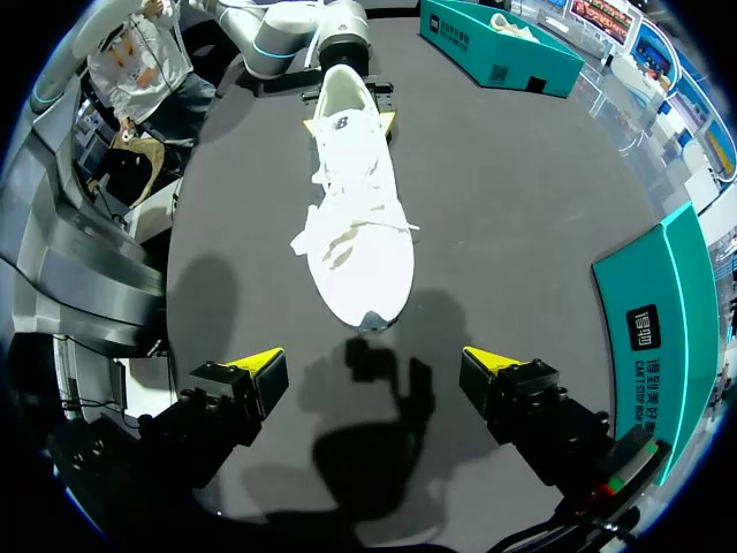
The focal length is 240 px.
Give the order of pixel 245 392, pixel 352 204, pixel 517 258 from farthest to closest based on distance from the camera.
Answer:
pixel 517 258, pixel 352 204, pixel 245 392

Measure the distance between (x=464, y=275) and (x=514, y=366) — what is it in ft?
0.625

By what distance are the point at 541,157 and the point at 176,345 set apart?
62.6cm

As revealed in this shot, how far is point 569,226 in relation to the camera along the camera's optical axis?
0.264 m

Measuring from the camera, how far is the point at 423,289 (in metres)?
0.254

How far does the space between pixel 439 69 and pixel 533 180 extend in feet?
1.093

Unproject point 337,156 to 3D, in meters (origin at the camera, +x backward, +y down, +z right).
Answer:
(-0.202, -0.097, -0.032)

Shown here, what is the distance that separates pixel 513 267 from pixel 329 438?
0.917ft

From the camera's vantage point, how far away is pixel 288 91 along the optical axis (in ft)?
1.294

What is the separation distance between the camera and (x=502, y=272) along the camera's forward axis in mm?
253

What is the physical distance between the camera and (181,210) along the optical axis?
1.036 ft

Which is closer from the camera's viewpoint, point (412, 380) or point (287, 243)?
point (412, 380)

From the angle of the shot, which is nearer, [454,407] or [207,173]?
[454,407]

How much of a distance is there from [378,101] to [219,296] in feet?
1.095

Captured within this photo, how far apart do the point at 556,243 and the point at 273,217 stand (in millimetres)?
376

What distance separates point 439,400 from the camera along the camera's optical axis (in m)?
0.216

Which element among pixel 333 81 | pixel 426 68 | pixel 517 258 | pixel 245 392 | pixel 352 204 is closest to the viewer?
pixel 245 392

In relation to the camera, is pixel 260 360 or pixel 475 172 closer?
pixel 260 360

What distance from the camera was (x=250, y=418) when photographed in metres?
0.070

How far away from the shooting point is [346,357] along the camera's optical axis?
0.236 metres

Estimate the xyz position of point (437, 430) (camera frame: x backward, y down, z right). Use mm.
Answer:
(-205, 171, 66)

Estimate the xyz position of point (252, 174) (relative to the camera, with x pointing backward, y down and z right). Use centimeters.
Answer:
(-32.1, -13.8, -18.3)

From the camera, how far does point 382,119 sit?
0.278 m
